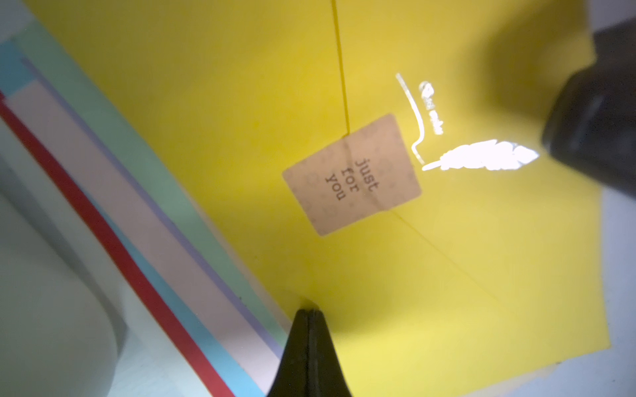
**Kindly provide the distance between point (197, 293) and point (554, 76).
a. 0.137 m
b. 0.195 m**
a

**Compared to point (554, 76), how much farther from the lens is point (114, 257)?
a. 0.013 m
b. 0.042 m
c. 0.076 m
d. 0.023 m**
d

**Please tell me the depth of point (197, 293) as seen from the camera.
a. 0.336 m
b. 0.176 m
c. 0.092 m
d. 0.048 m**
c

